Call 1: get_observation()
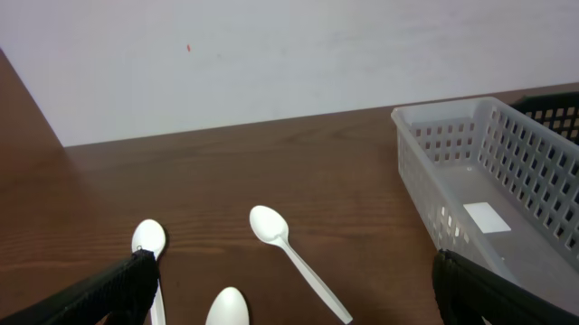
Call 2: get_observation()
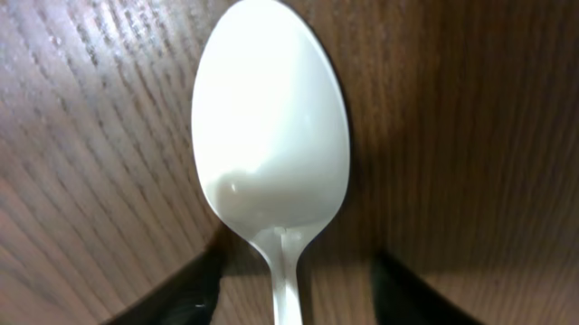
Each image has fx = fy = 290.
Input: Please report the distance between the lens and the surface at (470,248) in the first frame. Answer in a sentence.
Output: I'd say 7.7 in.
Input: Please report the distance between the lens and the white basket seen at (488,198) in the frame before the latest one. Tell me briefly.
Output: Estimated at 13.3 in.
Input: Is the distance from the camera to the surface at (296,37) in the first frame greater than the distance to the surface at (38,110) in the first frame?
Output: No.
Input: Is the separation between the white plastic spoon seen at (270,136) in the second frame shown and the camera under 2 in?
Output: No.
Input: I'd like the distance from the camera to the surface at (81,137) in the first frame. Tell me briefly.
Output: Estimated at 24.8 in.
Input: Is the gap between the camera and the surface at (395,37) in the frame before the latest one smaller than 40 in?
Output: Yes.
